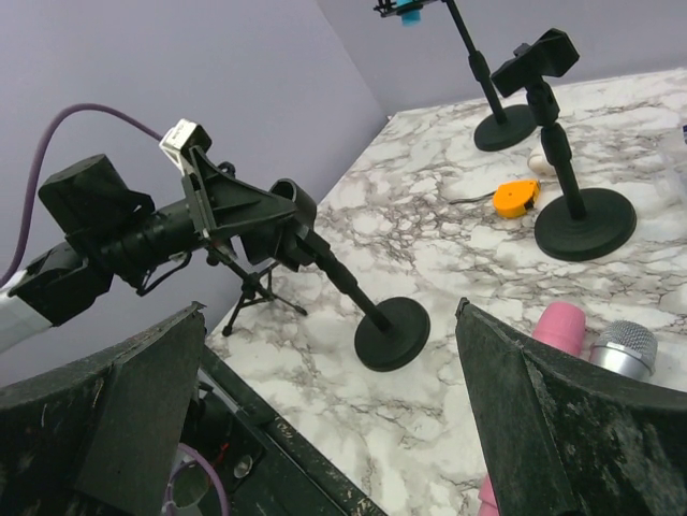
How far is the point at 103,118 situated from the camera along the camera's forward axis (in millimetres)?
715

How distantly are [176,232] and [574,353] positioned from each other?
15.60 inches

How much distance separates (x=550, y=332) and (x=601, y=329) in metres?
0.064

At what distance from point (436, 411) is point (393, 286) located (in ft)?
0.706

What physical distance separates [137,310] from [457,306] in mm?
601

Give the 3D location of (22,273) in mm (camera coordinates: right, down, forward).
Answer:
(-335, 14, 431)

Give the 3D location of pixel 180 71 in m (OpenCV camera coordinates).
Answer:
(-0.309, -0.352, 0.780)

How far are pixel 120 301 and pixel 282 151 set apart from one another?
0.449 m

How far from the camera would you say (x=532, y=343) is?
0.343 feet

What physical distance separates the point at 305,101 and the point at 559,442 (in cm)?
96.0

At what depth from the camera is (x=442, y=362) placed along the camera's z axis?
49.7 centimetres

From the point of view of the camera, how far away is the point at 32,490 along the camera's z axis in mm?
68

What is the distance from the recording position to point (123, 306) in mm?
784

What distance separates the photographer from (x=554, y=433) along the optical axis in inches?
3.19

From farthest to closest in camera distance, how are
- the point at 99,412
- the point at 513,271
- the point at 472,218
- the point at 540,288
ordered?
the point at 472,218 → the point at 513,271 → the point at 540,288 → the point at 99,412

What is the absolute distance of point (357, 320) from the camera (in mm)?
626

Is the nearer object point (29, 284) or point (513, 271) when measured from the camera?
point (29, 284)

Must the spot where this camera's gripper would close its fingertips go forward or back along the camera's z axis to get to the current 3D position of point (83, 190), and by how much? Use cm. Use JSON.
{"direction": "forward", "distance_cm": 21.5}

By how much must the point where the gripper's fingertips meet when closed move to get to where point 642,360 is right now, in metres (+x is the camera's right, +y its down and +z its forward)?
(0.249, 0.063, 0.193)

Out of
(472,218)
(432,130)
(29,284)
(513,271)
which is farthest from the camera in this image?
(432,130)

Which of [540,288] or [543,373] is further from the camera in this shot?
[540,288]

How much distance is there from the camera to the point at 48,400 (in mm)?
72

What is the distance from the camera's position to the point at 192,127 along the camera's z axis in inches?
18.21

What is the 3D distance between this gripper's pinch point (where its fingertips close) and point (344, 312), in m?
0.511

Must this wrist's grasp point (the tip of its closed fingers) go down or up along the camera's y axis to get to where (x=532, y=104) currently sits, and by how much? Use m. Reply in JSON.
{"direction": "up", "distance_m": 0.171}

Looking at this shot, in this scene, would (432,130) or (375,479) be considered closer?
(375,479)

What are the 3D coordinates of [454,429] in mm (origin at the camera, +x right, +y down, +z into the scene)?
(113, 176, 436)
